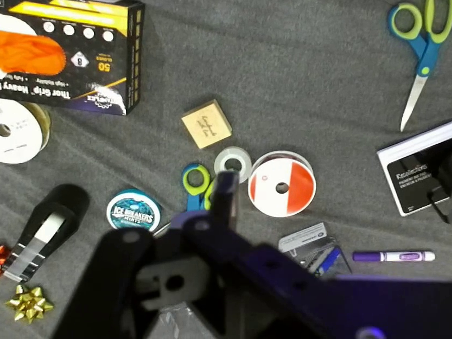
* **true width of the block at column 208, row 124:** 0.055 m
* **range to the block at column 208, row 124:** 0.530 m
